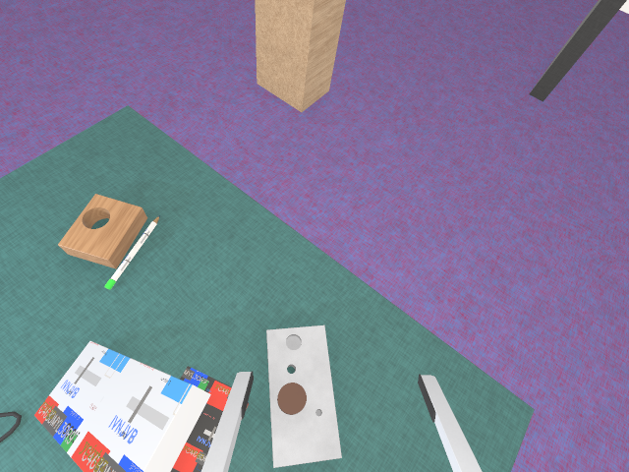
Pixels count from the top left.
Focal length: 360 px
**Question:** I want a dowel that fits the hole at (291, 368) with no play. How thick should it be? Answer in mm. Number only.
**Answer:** 12

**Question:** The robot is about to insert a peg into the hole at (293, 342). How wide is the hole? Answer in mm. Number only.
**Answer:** 23

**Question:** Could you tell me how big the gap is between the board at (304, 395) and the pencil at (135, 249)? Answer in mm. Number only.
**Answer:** 239

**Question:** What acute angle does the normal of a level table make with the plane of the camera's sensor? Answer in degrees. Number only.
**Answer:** 60

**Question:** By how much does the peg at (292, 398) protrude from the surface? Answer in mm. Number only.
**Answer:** 12

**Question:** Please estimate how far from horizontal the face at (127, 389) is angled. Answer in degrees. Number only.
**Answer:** 42

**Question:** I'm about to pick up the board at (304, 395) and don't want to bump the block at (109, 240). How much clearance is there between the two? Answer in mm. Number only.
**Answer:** 254

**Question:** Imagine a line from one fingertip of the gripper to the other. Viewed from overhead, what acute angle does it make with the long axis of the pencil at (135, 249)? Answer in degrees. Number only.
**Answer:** 71

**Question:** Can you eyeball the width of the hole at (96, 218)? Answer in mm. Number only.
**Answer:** 40

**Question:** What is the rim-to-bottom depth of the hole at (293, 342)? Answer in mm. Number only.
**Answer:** 8

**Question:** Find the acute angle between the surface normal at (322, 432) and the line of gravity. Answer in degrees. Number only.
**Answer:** 0

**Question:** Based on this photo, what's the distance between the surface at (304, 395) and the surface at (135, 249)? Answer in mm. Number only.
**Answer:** 341

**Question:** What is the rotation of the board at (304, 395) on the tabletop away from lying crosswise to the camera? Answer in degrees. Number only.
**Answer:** 83

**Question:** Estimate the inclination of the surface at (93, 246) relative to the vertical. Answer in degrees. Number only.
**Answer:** 90

